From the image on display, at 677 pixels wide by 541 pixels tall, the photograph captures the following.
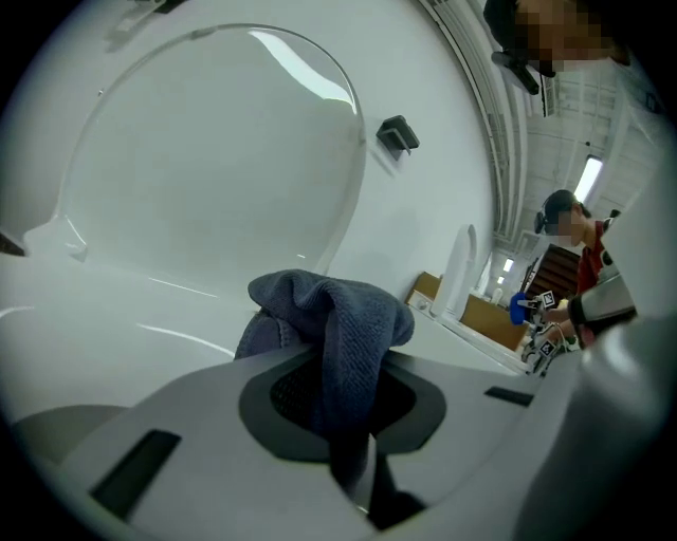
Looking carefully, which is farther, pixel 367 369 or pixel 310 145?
pixel 310 145

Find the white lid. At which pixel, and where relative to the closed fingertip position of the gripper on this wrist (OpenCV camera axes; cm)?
(212, 157), offset (-13.3, -16.2, 0.4)

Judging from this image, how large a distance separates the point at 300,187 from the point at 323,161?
51mm

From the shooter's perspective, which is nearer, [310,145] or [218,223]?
[218,223]

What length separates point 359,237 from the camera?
685 mm

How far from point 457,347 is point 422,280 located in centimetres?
64.0

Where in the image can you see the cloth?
[336, 322]

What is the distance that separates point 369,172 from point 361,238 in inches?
11.03

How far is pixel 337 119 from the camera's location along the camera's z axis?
184 millimetres

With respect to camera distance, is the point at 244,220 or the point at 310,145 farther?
the point at 310,145

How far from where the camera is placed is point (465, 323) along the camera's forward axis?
803 millimetres

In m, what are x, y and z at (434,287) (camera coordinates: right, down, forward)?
(0.673, 0.146, 1.028)

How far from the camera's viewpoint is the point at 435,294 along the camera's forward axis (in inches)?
39.70

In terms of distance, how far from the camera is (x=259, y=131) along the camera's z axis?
0.133 metres

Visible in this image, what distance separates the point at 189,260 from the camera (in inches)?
4.88

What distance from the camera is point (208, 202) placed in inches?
4.83

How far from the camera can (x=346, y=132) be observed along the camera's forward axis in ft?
0.646

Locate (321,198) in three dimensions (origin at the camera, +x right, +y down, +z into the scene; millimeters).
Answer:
(-23, -88, 193)

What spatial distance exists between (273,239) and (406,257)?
0.936 meters
